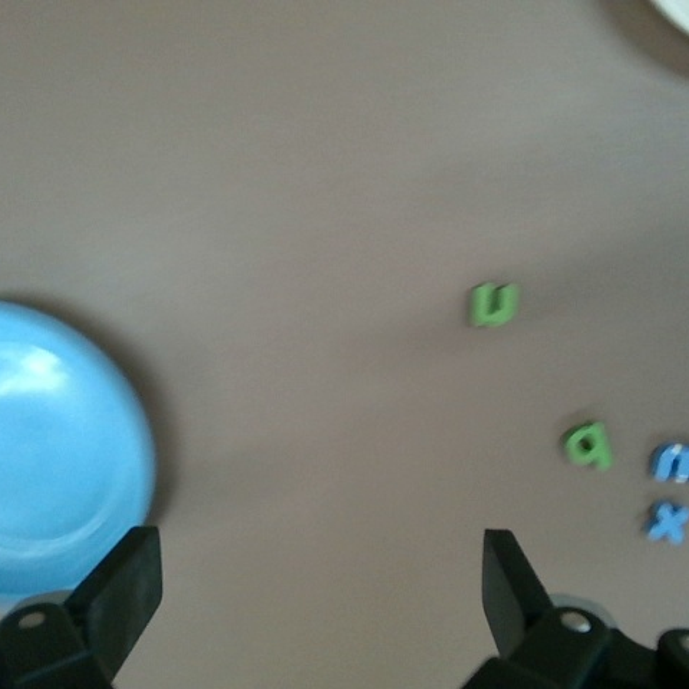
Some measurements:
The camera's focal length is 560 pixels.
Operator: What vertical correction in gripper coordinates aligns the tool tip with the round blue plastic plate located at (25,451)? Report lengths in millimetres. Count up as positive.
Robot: -20
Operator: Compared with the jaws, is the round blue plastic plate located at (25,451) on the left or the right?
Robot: left
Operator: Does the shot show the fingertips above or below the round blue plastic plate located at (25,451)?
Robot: below
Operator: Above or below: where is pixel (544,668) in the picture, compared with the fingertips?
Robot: below
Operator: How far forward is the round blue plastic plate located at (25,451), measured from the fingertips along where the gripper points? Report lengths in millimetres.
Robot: 193
